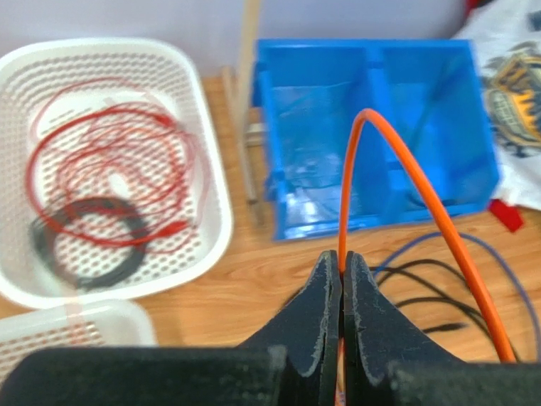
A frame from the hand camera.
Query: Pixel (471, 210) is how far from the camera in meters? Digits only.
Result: 0.621
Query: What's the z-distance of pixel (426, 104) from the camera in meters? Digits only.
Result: 0.703
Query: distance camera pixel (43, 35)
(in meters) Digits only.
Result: 0.633
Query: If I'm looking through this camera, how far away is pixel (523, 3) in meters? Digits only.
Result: 0.602
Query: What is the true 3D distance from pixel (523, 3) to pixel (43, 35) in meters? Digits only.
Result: 0.643
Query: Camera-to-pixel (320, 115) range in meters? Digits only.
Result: 0.674
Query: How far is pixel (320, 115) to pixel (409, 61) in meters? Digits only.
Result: 0.148
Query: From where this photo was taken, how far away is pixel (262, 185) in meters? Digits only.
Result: 0.658
